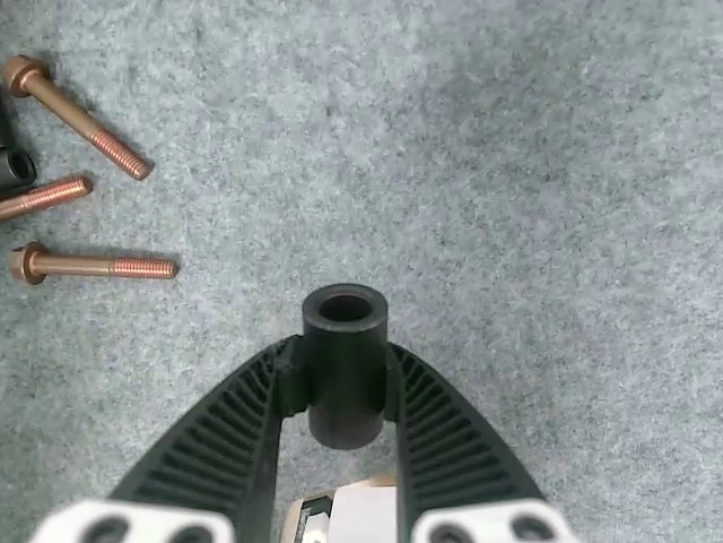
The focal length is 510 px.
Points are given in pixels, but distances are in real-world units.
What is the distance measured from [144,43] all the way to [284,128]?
0.076 metres

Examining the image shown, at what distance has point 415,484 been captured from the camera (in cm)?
8.6

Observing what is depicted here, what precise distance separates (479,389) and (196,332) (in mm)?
144

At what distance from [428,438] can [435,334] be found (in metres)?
0.155

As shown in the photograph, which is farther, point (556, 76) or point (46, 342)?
point (46, 342)

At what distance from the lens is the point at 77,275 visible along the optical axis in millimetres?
247

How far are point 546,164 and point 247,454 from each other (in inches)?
7.81

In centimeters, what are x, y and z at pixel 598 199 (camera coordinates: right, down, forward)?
(10.6, -3.4, 24.0)

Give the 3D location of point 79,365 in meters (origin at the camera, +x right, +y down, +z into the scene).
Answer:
(-0.148, 0.047, 0.259)

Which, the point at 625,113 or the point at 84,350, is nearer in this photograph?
the point at 625,113

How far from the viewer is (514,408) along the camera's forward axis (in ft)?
0.828

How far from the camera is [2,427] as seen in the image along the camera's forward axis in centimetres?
26.4

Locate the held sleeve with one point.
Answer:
(345,322)

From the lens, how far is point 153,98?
24.3cm

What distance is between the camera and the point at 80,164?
248mm

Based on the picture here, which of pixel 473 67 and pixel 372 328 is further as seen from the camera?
pixel 473 67

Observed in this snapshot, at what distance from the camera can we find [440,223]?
24.4 cm

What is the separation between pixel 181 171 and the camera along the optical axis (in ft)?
0.808
